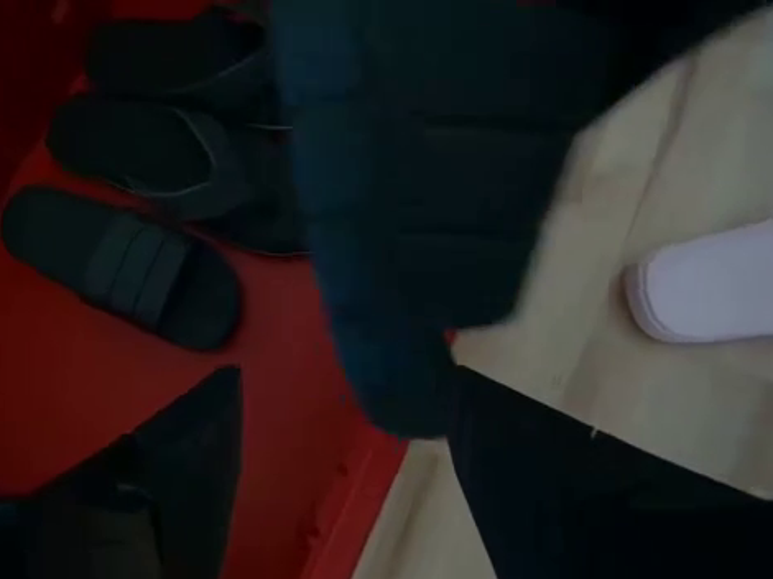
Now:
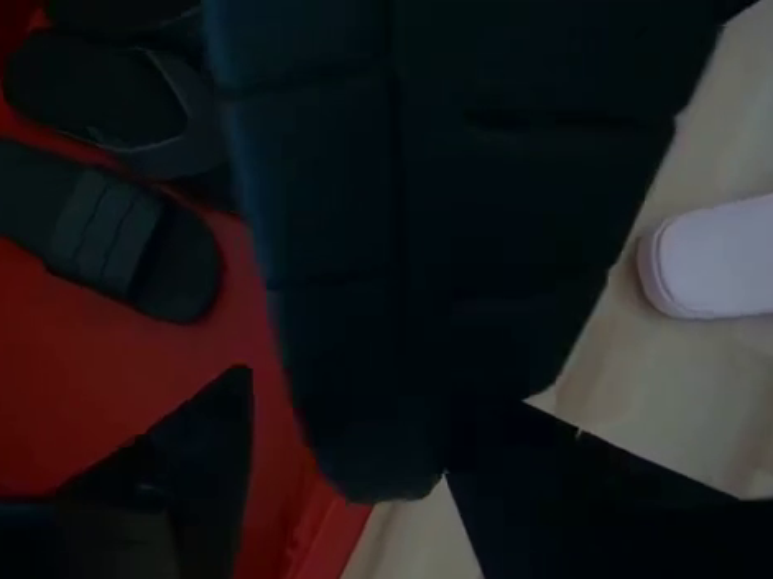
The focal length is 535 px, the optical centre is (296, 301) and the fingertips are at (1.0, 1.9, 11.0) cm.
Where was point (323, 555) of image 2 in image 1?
[344, 536]
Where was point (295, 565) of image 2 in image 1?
[315, 552]
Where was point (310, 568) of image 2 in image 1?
[329, 553]
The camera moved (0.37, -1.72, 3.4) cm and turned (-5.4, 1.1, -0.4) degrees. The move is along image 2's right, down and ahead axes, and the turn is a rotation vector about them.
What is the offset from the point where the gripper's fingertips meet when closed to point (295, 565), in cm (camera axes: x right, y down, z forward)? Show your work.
Match in image 1: (315, 552)
Lens distortion: small
Corrected for the turn = (315, 552) rotated by (5.4, -1.1, 0.4) degrees = (303, 493)
Parallax in y = 493 − 565 = -72 px
Pixels from centre = 493 − 301 = 192 px
Depth = (focal length × move down − pixels from centre × move ahead) ÷ parallax = (535 × (-1.72) − 192 × 3.4) ÷ (-72) = (-920.2 − 652.8) ÷ (-72) = -1573 ÷ (-72) = 21.8 cm
Right of the camera = (x − centre x) × depth ÷ focal length = (295 − 296) × 21.8 ÷ 535 = 0.0 cm
Down from the camera = (y − centre y) × depth ÷ focal length = (565 − 301) × 21.8 ÷ 535 = 10.8 cm
Offset = (right, down, depth) − fingertips = (0.0, 10.8, 21.8) − (1.0, 1.9, 11.0) = (-1.0, 8.9, 10.8) cm
Would closing now pinch that exact spot? no
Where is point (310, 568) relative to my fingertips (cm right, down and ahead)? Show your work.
Match in image 1: (329, 553)
Lens distortion: small
Corrected for the turn = (329, 553) rotated by (5.4, -1.1, 0.4) degrees = (316, 494)
Parallax in y = 494 − 568 = -74 px
Pixels from centre = 494 − 301 = 193 px
Depth = (focal length × move down − pixels from centre × move ahead) ÷ parallax = (535 × (-1.72) − 193 × 3.4) ÷ (-74) = (-920.2 − 656.2) ÷ (-74) = -1576.4 ÷ (-74) = 21.3 cm
Right of the camera = (x − centre x) × depth ÷ focal length = (310 − 296) × 21.3 ÷ 535 = 0.6 cm
Down from the camera = (y − centre y) × depth ÷ focal length = (568 − 301) × 21.3 ÷ 535 = 10.6 cm
Offset = (right, down, depth) − fingertips = (0.6, 10.6, 21.3) − (1.0, 1.9, 11.0) = (-0.4, 8.7, 10.3) cm
Would closing now pinch that exact spot? no
